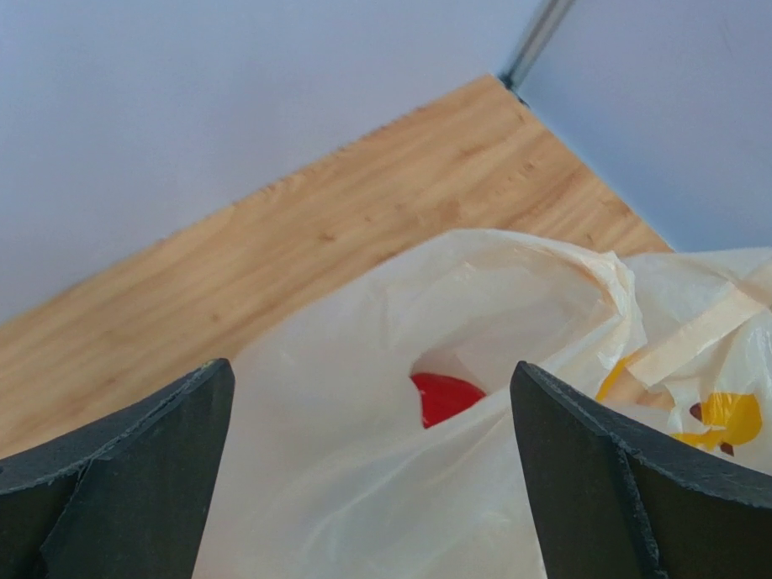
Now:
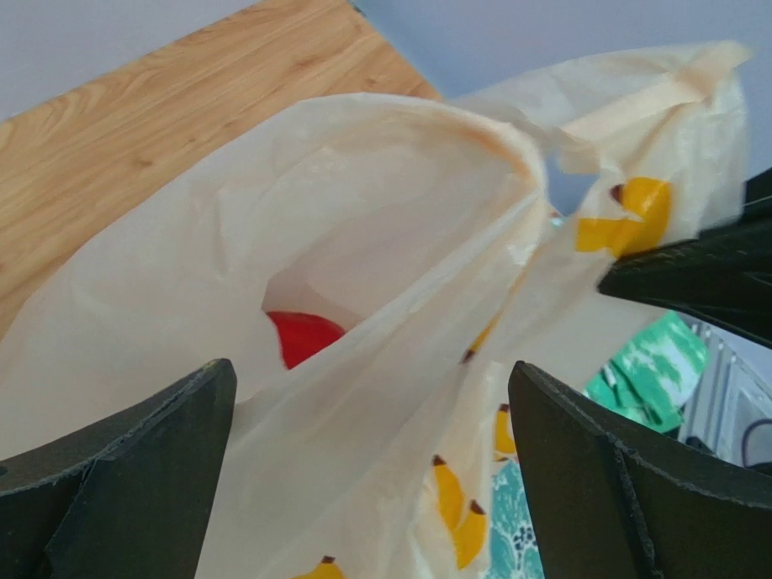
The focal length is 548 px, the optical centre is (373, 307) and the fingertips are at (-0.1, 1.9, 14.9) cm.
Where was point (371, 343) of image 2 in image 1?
[490, 414]
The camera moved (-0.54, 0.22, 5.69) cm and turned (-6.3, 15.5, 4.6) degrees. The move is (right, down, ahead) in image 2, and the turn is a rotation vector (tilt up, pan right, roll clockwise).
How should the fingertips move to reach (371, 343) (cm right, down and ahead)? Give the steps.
Match in image 1: (490, 414)
Lens distortion: too large to triangulate
Depth: about 14.8 cm
Right of the camera = (x - centre x) * depth / focal length = (371 - 373) * 14.8 / 548 = -0.1 cm
Down from the camera = (y - centre y) * depth / focal length = (343 - 307) * 14.8 / 548 = 1.0 cm
Offset = (right, down, depth) - fingertips = (-0.1, 1.0, 14.8) - (-0.1, 1.9, 14.9) = (0.0, -0.9, -0.1) cm
Is that point where the fingertips would close? maybe
